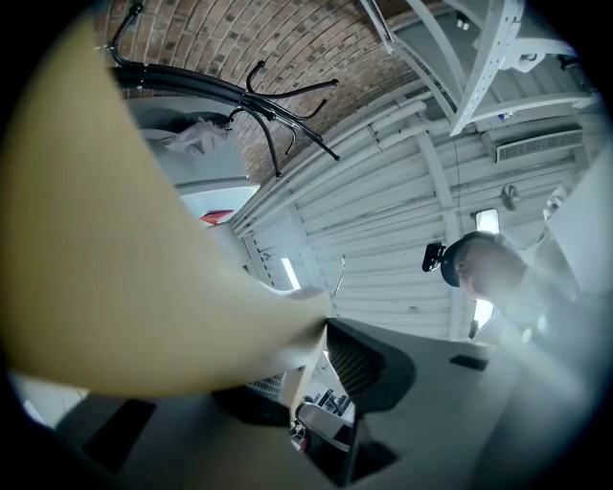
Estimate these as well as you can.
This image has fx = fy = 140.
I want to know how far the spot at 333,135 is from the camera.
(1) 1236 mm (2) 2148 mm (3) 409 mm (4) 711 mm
1
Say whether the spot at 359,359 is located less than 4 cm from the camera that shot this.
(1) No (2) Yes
1
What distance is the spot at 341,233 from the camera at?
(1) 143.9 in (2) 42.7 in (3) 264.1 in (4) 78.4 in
4
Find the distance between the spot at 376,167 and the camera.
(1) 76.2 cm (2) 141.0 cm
2
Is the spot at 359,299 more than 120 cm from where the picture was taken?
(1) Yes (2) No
1
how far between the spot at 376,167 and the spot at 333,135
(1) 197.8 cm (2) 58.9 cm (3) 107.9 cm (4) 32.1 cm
2
